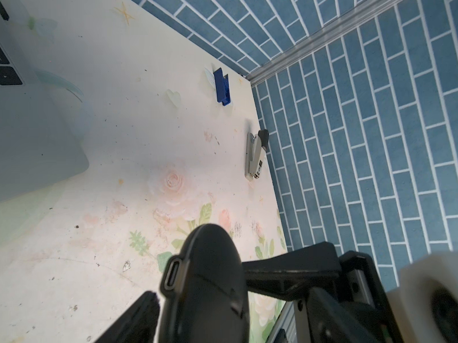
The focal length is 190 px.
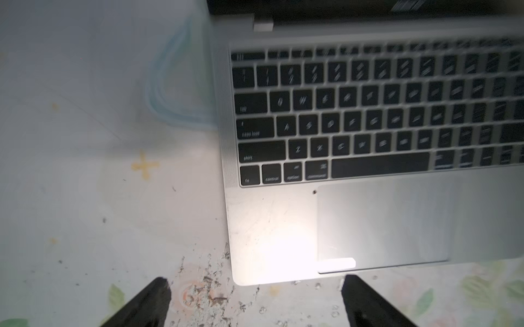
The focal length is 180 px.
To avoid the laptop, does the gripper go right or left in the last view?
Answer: Left
